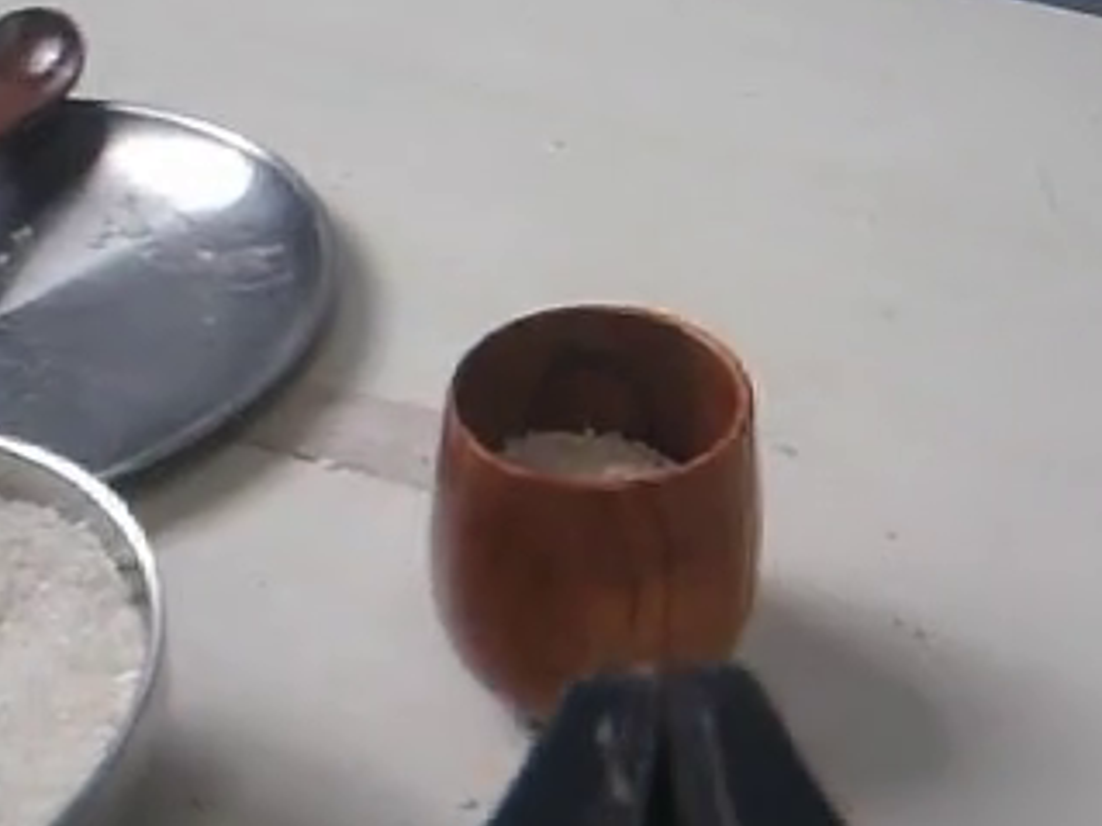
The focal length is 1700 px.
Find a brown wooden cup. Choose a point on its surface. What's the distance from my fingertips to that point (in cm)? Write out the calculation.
Where the fingertips would meet: pixel (668, 786), depth: about 12.0 cm
Brown wooden cup: pixel (568, 575), depth: about 34.5 cm
Forward = object depth - fingertip depth = 34.5 - 12.0 = 22.5 cm
Right of the fingertips: about -2.1 cm
Down from the fingertips: about 1.7 cm
Total distance = sqrt(forward^2 + right^2 + down^2) = sqrt(22.5^2 + (-2.1)^2 + 1.7^2) = 22.7 cm
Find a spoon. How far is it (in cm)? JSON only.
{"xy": [15, 67], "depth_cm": 56.5}
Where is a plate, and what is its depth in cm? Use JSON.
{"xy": [122, 281], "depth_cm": 52.0}
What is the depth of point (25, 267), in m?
0.524
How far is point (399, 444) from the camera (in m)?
0.469
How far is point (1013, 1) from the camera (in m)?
0.700
